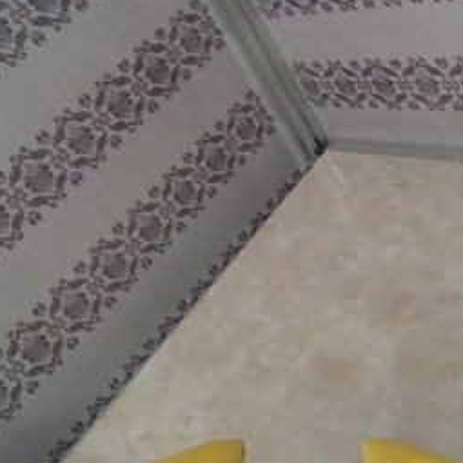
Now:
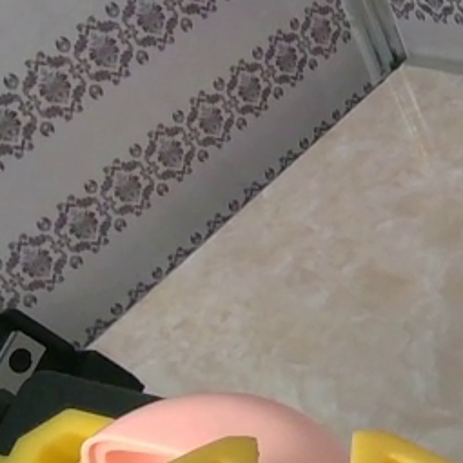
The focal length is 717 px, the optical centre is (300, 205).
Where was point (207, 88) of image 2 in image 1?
[143, 197]
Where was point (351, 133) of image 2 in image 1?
[286, 223]
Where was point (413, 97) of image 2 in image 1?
[341, 180]
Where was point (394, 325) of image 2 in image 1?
[352, 410]
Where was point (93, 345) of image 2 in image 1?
out of view
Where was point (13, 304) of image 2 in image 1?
out of view
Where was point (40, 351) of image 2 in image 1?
out of view
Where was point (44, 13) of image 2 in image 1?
out of view
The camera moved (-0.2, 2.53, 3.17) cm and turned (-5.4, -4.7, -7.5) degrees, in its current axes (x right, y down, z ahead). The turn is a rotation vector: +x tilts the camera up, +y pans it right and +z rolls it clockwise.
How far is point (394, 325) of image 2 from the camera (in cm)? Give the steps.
Same point in image 1: (352, 410)
Lens distortion: small
Corrected for the turn = (352, 410) rotated by (5.4, 4.7, 7.5) degrees = (387, 349)
Parallax in y = 349 − 325 = 24 px
Pixels from centre = 349 − 205 = 144 px
Depth = (focal length × move down − pixels from centre × move ahead) ÷ parallax = (717 × 2.53 − 144 × 3.17) ÷ 24 = (1814.01 − 456.48) ÷ 24 = 1357.53 ÷ 24 = 56.6 cm
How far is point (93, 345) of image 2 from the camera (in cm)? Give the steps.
Same point in image 1: out of view, so can't triangulate
Depth ≈ 69.8 cm
